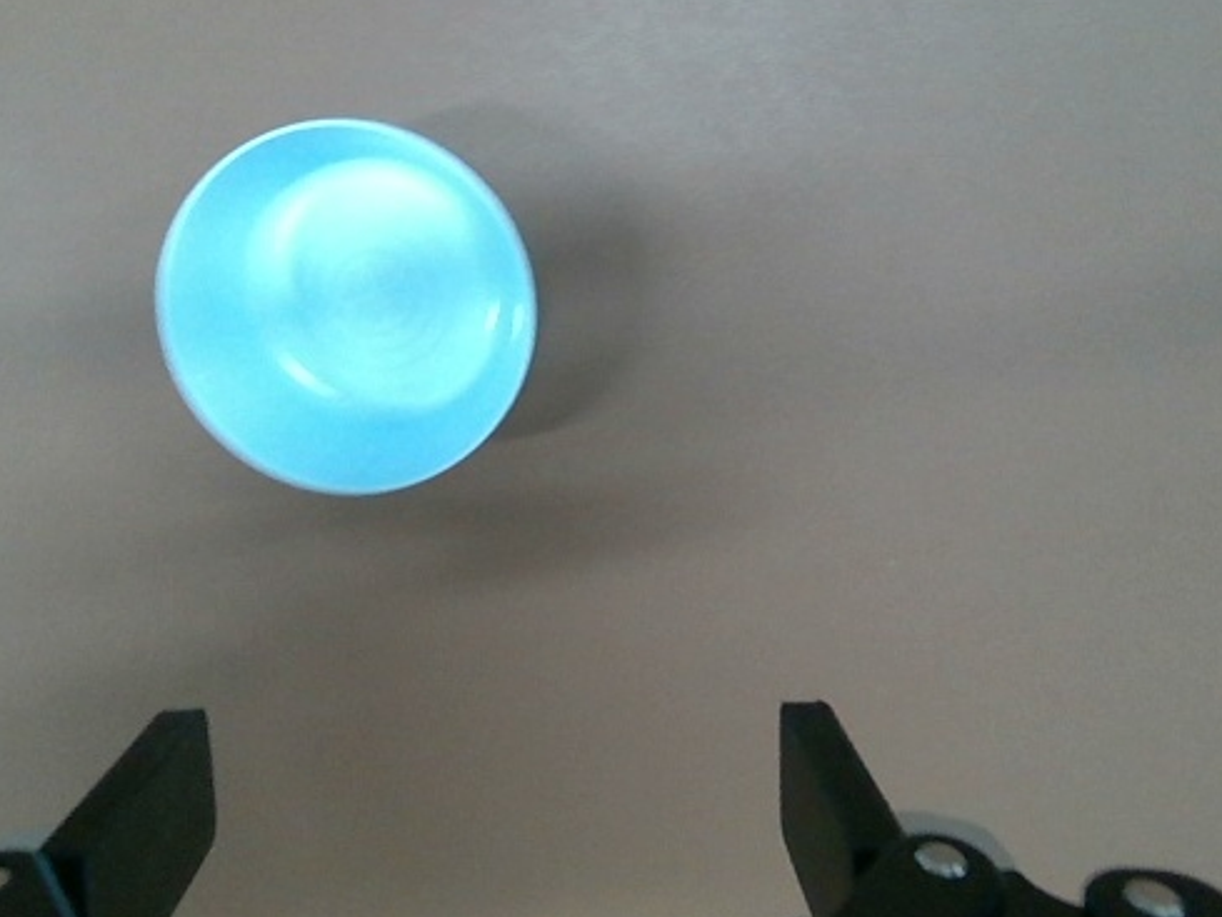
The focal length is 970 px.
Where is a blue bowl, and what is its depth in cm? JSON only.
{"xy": [346, 308], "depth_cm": 35.4}
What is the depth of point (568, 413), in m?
0.360
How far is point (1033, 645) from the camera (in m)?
0.371
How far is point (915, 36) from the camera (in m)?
0.323
